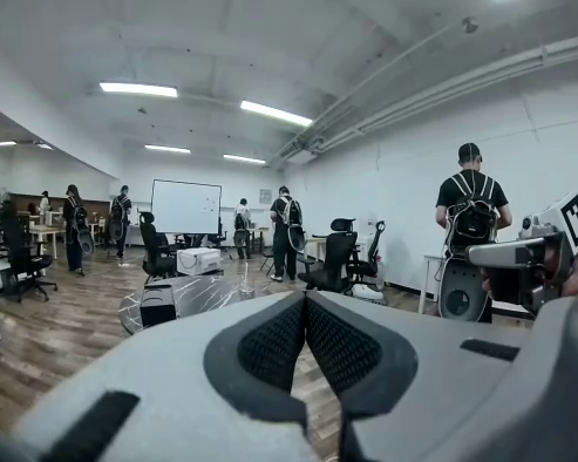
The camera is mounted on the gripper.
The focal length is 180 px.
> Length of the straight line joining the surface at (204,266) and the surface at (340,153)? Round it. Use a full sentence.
The vector from the surface at (204,266) to the surface at (340,153) has a length of 3.7 m.
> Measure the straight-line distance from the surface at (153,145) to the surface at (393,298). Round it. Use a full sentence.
The Euclidean distance from the surface at (153,145) to the surface at (393,298) measures 6.1 m.
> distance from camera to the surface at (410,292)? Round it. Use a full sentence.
In camera coordinates, the surface at (410,292) has a depth of 2.4 m.
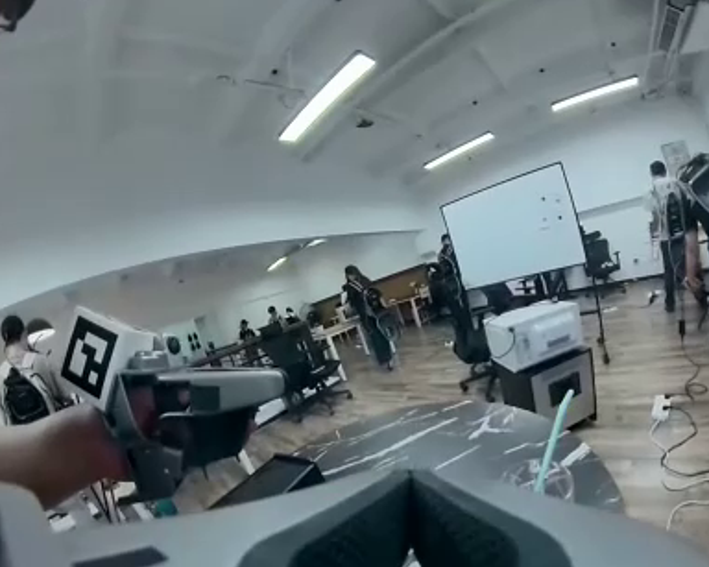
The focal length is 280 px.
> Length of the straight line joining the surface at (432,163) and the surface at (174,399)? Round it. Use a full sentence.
The vector from the surface at (432,163) to the surface at (174,399) has a length of 4.9 m.
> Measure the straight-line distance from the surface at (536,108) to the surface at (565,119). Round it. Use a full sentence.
The Euclidean distance from the surface at (536,108) to the surface at (565,119) measures 0.7 m.
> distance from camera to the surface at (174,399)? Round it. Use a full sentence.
In camera coordinates, the surface at (174,399) has a depth of 0.2 m.
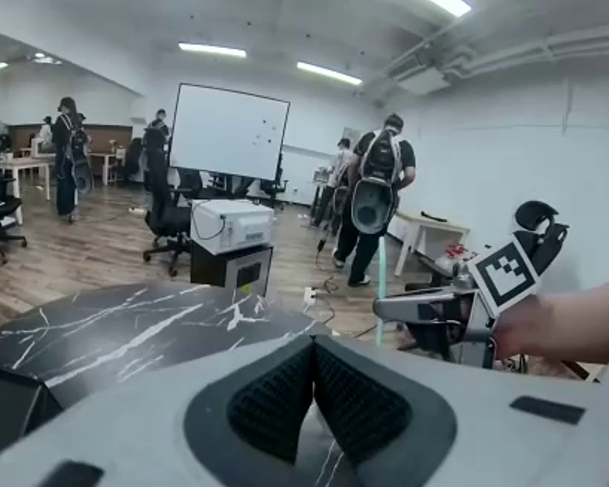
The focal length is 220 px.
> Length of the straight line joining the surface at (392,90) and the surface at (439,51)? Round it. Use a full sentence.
The vector from the surface at (392,90) to the surface at (439,51) has a length of 2.0 m.
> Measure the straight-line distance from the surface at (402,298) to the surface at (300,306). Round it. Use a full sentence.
The Euclidean distance from the surface at (402,298) to the surface at (300,306) measures 1.6 m.
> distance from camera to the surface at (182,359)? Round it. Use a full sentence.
In camera coordinates, the surface at (182,359) has a depth of 0.3 m.
